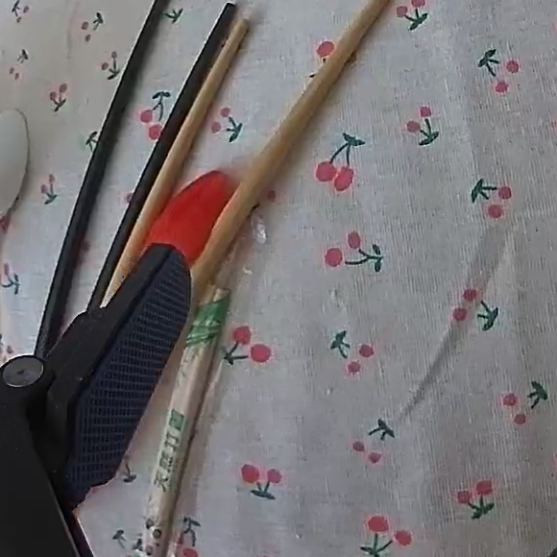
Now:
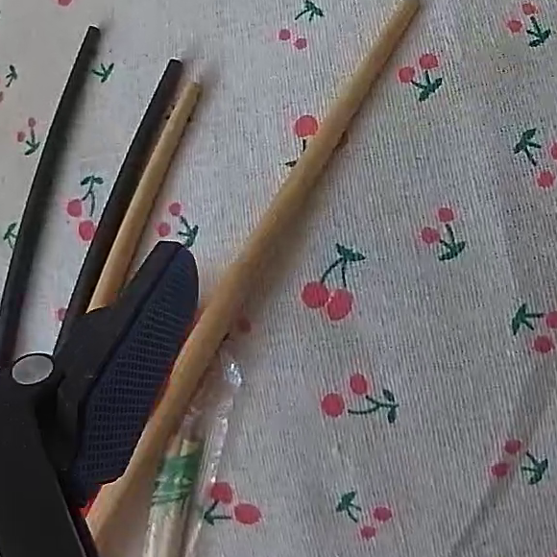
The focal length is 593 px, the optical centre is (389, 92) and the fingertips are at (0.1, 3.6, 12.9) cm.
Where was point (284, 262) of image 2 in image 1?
[303, 147]
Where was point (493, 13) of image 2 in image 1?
out of view
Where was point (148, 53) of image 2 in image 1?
out of view
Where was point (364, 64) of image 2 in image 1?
[370, 4]
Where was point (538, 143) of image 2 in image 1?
[497, 60]
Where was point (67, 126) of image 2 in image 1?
[143, 56]
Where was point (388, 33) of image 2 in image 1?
out of view
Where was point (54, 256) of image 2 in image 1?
[126, 156]
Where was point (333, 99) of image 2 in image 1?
[346, 29]
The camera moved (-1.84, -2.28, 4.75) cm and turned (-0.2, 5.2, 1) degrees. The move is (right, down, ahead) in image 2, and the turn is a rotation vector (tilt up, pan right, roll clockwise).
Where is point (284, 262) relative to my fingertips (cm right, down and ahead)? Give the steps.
In image 1: (303, 147)
Lens distortion: small
Corrected for the turn = (303, 147) rotated by (0.2, -5.2, -1) degrees = (248, 148)
Parallax in y = 148 - 262 = -114 px
Pixels from centre = 148 - 92 = 56 px
Depth = (focal length × move down - pixels from centre × move ahead) / parallax = (593 × (-2.28) - 56 × 4.75) / (-114) = (-1352.04 - 266) / (-114) = -1618.04 / (-114) = 14.2 cm
Right of the camera ≈ -2.6 cm
Down from the camera ≈ 4.2 cm
From the fingertips = (right, down, depth) - fingertips = (-2.6, 4.2, 14.2) - (0.1, 3.6, 12.9) = (-2.7, 0.6, 1.3) cm
Would closing now pinch that exact spot? maybe
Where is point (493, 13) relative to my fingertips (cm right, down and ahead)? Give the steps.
In image 1: out of view, so can't triangulate
Depth ≈ 14.8 cm
Right of the camera = (x - centre x) × depth / focal length = (493 - 389) × 14.8 / 593 = 2.6 cm
Down from the camera = (y - centre y) × depth / focal length = (13 - 92) × 14.8 / 593 = -2.0 cm
From the fingertips = (right, down, depth) - fingertips = (2.6, -2.0, 14.8) - (0.1, 3.6, 12.9) = (2.5, -5.6, 1.9) cm
Would closing now pinch that exact spot? no
